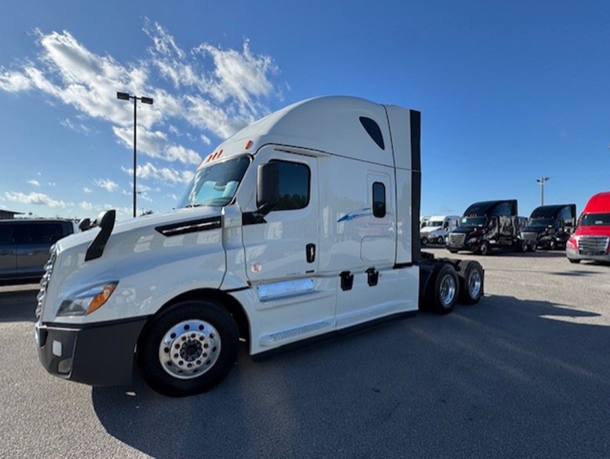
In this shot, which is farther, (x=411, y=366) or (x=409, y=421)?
(x=411, y=366)

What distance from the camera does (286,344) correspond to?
391cm

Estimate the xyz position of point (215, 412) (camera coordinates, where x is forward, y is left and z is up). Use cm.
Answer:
(303, 82, -166)

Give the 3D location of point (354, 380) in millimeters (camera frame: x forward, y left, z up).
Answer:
(3613, -539, -1633)

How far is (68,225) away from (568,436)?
10031 mm

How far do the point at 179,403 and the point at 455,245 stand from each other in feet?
64.2

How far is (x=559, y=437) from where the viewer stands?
263cm

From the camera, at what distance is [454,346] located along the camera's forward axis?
181 inches

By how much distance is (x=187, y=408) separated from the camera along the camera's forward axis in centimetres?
309

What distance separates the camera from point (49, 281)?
10.0ft

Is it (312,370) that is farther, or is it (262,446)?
(312,370)

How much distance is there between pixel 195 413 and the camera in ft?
9.88

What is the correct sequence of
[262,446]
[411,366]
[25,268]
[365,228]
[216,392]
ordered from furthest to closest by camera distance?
[25,268]
[365,228]
[411,366]
[216,392]
[262,446]

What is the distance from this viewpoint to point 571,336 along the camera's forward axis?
16.5 ft

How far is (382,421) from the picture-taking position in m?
2.87

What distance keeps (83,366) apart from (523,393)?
413 cm

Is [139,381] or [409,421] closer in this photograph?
[409,421]

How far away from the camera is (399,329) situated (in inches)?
212

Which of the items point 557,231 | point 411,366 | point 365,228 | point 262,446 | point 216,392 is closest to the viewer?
point 262,446

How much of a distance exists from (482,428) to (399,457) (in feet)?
2.78

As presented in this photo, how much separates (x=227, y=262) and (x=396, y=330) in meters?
3.17

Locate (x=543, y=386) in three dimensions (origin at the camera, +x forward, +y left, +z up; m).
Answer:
(3.48, -2.49, -1.63)

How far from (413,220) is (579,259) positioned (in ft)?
45.3
